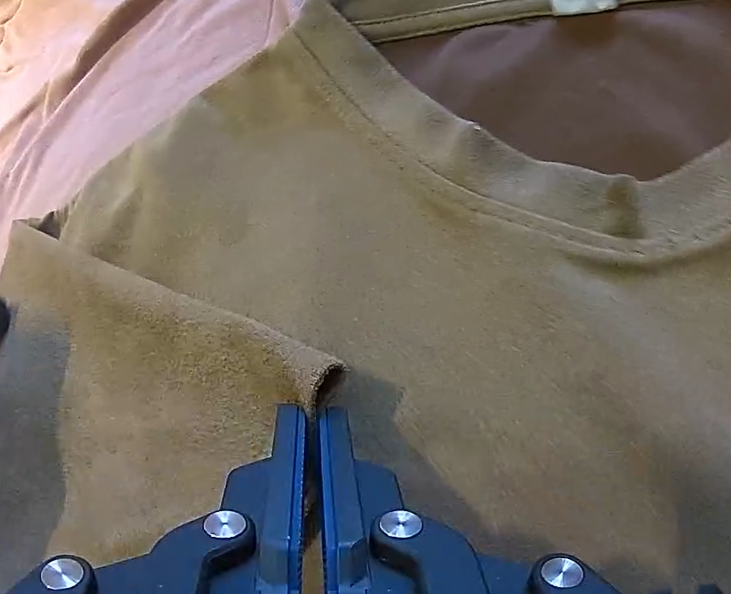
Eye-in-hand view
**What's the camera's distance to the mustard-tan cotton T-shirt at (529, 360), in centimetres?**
~12.9 centimetres

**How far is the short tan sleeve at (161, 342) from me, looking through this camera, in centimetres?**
~16.1 centimetres

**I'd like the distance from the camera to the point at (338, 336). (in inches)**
~5.9 inches

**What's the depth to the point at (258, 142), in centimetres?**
~18.8 centimetres

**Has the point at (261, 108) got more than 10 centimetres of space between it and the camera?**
Yes

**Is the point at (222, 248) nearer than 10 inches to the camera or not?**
Yes

